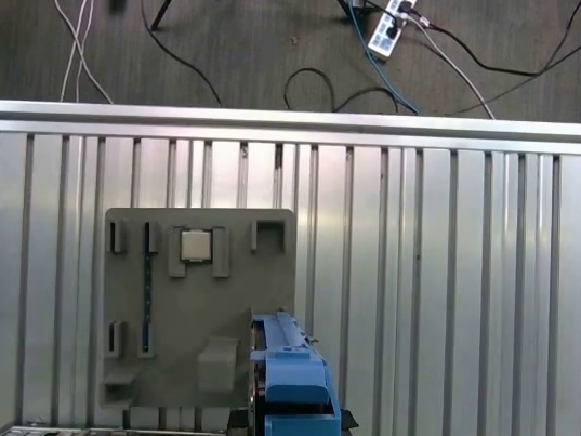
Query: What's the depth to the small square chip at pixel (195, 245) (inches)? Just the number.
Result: 18.2
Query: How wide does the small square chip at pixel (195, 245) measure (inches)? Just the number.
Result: 1.3
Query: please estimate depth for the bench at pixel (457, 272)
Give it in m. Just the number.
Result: 0.486
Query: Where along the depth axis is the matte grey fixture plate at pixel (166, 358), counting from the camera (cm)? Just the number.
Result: 47.0
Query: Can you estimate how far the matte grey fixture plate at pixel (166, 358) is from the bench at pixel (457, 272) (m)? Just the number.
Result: 0.340
